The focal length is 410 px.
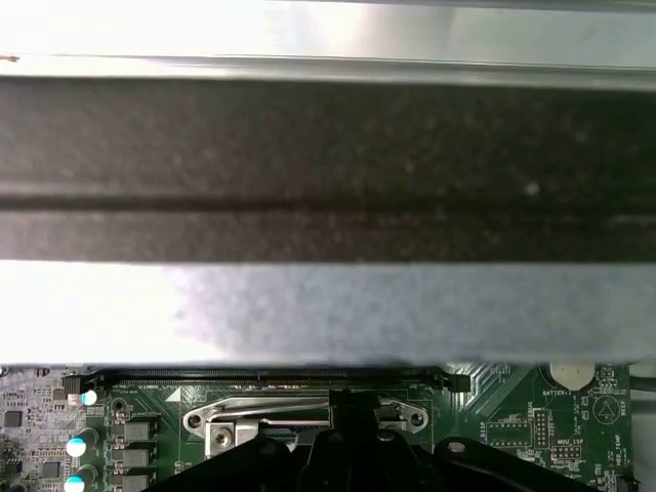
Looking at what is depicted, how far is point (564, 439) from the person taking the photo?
0.175 meters

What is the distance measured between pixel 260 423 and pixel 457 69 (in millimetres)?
195

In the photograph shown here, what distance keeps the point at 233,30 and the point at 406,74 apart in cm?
9.1

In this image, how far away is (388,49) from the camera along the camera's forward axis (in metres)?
0.206

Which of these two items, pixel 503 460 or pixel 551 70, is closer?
pixel 503 460

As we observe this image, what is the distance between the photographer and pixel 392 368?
0.564 feet

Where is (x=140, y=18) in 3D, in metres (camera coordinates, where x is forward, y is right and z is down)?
(0.201, -0.094, -0.117)

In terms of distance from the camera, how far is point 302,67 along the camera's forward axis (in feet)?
0.671

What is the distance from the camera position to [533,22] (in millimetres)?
210

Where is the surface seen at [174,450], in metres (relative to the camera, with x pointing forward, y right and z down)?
(0.168, -0.064, 0.083)

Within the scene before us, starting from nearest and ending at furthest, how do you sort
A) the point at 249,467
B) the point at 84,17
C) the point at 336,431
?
the point at 249,467 < the point at 336,431 < the point at 84,17

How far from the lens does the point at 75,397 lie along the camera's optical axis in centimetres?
16.2

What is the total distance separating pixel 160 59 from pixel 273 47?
57mm

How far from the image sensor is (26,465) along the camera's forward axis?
16.6cm

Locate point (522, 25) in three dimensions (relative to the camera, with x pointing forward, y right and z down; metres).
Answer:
(0.209, 0.101, -0.118)

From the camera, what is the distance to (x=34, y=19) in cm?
19.9

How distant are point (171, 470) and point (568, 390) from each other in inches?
6.84

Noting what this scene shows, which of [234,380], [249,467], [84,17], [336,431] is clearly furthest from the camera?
[84,17]

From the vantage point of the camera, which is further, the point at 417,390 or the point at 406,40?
the point at 406,40

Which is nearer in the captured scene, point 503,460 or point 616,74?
point 503,460

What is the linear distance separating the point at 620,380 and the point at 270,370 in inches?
6.09

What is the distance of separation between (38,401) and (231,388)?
0.080 m

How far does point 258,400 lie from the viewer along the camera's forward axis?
16.9 centimetres
